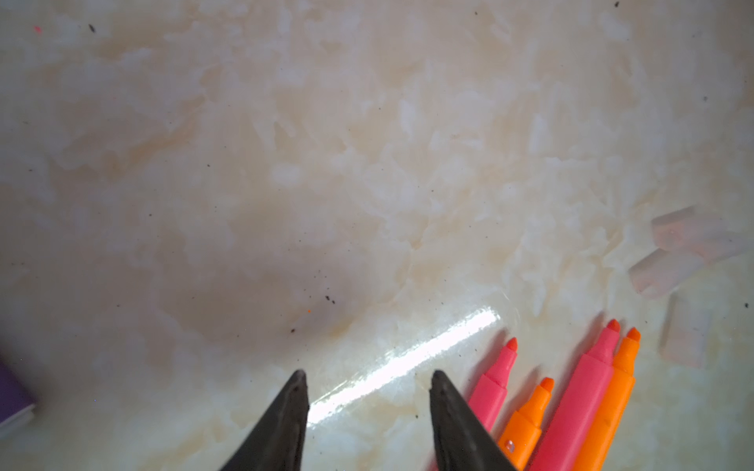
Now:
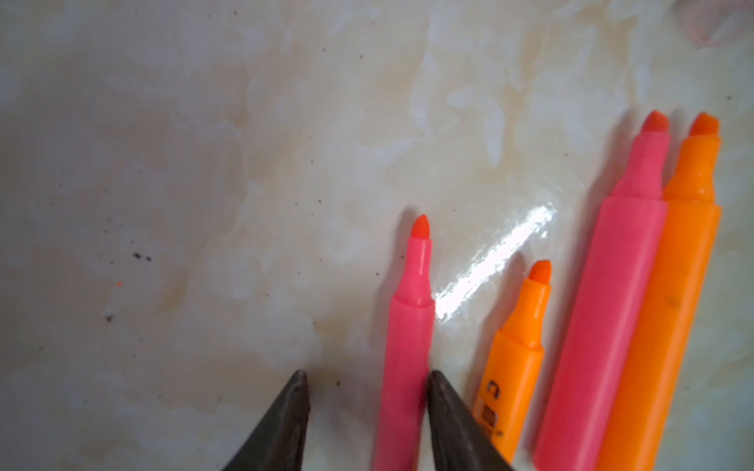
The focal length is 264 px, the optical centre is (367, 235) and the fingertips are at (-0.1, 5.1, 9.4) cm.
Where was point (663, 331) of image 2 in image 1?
[600, 437]
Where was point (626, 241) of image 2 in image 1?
[590, 381]
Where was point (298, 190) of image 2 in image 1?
[433, 293]
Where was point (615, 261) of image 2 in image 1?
[584, 391]
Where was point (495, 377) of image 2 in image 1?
[511, 438]
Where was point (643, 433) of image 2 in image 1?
out of view
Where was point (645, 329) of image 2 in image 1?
[592, 434]
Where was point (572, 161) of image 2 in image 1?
[572, 328]
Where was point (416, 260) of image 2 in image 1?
[506, 360]
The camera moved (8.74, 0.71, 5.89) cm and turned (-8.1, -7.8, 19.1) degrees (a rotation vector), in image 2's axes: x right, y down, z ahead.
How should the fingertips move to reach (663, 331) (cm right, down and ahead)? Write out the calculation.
Same point in image 1: (600, 437)
Lens distortion: small
Corrected for the turn = (600, 437) rotated by (8.1, 7.8, -19.1) degrees = (705, 313)
Disparity in x = 705 − 663 = 42 px
Pixels from centre = 705 − 367 = 338 px
Depth = (focal length × move right − pixels from centre × move ahead) ÷ disparity = (264 × 8.74 − 338 × 5.89) ÷ 42 = (2307.36 − 1990.82) ÷ 42 = 316.54 ÷ 42 = 7.5 cm
Right of the camera ≈ 8.5 cm
Down from the camera ≈ 2.6 cm
Offset = (right, down, depth) − fingertips = (8.5, 2.6, 7.5) − (-0.1, 5.1, 9.4) = (8.6, -2.5, -1.9) cm
Between the fingers? no
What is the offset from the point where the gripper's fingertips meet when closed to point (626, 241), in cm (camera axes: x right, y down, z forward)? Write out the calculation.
Same point in image 1: (590, 381)
Lens distortion: small
Corrected for the turn = (590, 381) rotated by (8.1, 7.8, -19.1) degrees = (681, 261)
Disparity in x = 681 − 626 = 55 px
Pixels from centre = 681 − 367 = 314 px
Depth = (focal length × move right − pixels from centre × move ahead) ÷ disparity = (264 × 8.74 − 314 × 5.89) ÷ 55 = (2307.36 − 1849.46) ÷ 55 = 457.9 ÷ 55 = 8.3 cm
Right of the camera = (x − centre x) × depth ÷ focal length = (626 − 367) × 8.3 ÷ 264 = 8.1 cm
Down from the camera = (y − centre y) × depth ÷ focal length = (241 − 235) × 8.3 ÷ 264 = 0.2 cm
Offset = (right, down, depth) − fingertips = (8.1, 0.2, 8.3) − (-0.1, 5.1, 9.4) = (8.2, -4.9, -1.1) cm
Between the fingers? no
